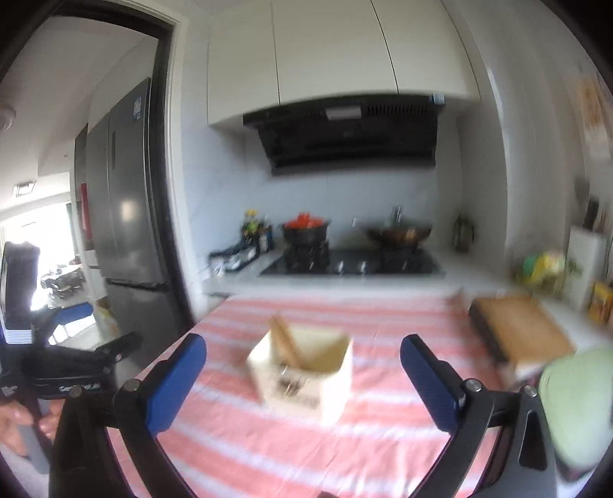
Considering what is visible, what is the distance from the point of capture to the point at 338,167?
3.753 feet

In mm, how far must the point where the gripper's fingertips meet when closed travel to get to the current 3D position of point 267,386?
293

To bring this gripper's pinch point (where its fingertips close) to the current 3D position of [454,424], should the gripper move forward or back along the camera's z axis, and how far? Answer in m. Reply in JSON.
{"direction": "back", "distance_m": 0.073}

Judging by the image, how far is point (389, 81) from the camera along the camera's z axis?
67.3cm

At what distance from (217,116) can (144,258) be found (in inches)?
30.31

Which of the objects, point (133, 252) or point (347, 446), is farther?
point (133, 252)

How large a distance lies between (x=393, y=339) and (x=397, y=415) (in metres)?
0.24

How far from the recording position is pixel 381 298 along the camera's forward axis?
750 mm

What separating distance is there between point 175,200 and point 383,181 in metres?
1.01

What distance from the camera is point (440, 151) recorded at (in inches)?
39.39

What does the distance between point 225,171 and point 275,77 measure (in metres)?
0.55

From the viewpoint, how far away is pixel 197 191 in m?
0.93

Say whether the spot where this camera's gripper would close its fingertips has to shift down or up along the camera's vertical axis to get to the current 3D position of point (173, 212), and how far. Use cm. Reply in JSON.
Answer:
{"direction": "up", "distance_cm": 24.4}

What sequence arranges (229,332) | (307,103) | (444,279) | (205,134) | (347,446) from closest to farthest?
(347,446), (229,332), (444,279), (307,103), (205,134)

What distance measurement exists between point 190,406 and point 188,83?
47.76 inches

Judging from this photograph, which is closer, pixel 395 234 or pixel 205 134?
pixel 395 234

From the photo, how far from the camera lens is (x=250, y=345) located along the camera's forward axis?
0.59m

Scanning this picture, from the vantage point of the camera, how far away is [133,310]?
44.81 inches

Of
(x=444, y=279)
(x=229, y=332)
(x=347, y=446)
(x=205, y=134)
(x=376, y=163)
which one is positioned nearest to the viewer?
(x=347, y=446)

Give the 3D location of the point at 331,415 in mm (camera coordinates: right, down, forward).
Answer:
(51, 257, 342)

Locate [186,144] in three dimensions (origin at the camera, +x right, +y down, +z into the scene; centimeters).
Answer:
(-49.4, -51.1, 81.7)

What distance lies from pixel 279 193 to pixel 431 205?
2.836 feet

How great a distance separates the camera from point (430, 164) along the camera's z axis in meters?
0.97

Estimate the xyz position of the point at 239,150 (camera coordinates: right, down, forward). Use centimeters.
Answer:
(-36.6, -66.8, 122.6)

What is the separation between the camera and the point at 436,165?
1034 millimetres

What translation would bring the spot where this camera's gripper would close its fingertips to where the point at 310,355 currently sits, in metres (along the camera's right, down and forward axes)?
(0.015, 0.142, 0.314)
